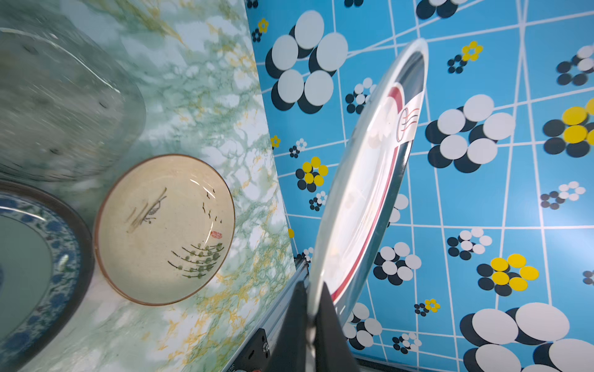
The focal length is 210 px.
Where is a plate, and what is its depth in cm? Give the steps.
Pixel: (165, 217)
Edges: (107, 196), (222, 262)
Size in pixels = sqrt((222 - 107)**2 + (262 - 196)**2) = 133 px
Actual size ~ 17.0 cm
Depth = focal length * actual size / size in pixels = 210 * 17.0 / 133 = 26.8 cm
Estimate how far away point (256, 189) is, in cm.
46.6
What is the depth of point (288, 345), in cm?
6.0
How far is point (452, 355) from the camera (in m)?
0.497
